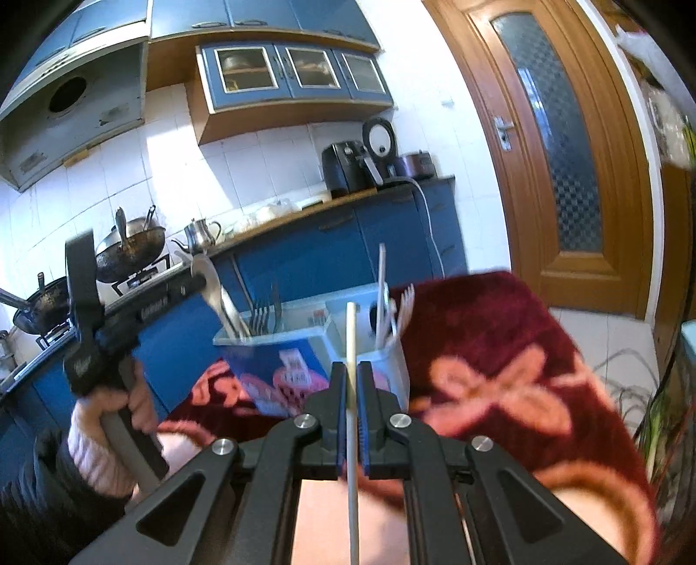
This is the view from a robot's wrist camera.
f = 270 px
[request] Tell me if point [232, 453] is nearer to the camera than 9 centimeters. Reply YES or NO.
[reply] YES
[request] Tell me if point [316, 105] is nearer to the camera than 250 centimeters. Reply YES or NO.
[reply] YES
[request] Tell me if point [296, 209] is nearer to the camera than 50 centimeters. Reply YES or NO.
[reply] NO
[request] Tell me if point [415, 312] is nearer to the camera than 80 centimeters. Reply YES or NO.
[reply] YES
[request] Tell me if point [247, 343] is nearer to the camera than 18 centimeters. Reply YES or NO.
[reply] NO
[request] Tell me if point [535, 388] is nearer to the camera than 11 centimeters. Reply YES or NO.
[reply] NO
